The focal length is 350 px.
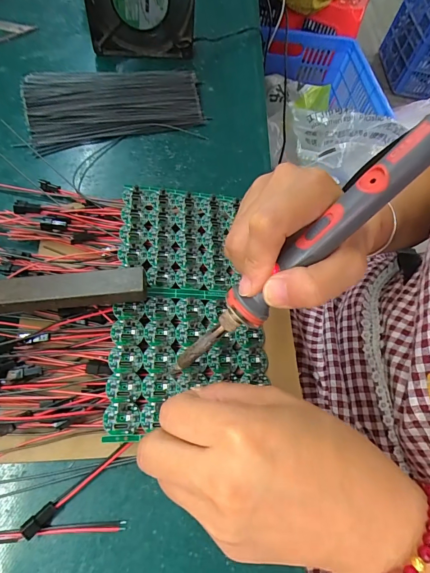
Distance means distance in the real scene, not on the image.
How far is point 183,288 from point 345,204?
133 mm

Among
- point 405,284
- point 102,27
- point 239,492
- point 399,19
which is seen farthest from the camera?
point 399,19

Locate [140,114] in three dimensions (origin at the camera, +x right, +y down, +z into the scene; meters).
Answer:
(-0.077, -0.180, 0.364)

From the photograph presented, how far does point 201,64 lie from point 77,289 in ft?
1.16

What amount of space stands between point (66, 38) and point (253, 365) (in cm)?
45.9

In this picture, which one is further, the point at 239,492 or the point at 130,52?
the point at 130,52

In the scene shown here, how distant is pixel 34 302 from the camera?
0.750 ft

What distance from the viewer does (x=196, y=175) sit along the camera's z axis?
34.4cm

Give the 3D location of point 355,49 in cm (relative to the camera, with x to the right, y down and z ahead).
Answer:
(44.7, -75.5, 111.0)

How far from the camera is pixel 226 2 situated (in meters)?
0.56

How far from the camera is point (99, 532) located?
200 millimetres

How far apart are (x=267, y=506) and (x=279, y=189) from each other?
150 millimetres

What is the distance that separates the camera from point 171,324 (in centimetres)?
24.8

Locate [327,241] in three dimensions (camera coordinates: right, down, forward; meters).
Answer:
(0.058, -0.023, 0.181)

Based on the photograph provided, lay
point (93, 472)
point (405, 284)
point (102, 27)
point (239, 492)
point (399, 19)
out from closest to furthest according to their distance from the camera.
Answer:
point (239, 492)
point (93, 472)
point (405, 284)
point (102, 27)
point (399, 19)

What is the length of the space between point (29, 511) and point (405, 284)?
35.2 centimetres

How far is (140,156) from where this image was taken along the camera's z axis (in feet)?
1.14

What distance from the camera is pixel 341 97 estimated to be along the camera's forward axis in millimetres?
1192

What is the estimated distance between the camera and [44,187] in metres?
0.31

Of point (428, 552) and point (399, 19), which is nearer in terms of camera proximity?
point (428, 552)

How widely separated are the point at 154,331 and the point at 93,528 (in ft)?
0.39

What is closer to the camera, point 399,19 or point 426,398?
point 426,398

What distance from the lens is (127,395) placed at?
0.719 feet
